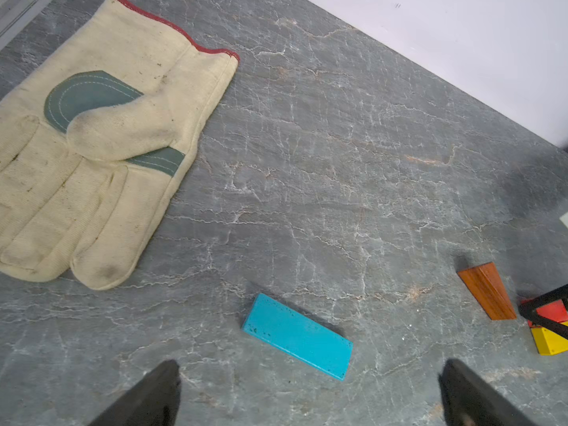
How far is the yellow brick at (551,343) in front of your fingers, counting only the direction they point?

Approx. 15.8 centimeters

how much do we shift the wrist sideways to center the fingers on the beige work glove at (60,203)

Left: 17.2 centimeters

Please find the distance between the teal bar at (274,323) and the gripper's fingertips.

Approx. 12.0 centimeters

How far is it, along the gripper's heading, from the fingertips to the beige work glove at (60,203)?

Approx. 11.1 centimeters

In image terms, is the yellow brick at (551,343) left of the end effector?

No

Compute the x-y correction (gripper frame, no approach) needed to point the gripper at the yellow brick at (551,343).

Right: 28.9 centimeters and down: 17.1 centimeters

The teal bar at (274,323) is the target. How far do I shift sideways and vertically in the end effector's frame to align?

Left: 2.4 centimeters and down: 7.3 centimeters

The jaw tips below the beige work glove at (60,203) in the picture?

Yes

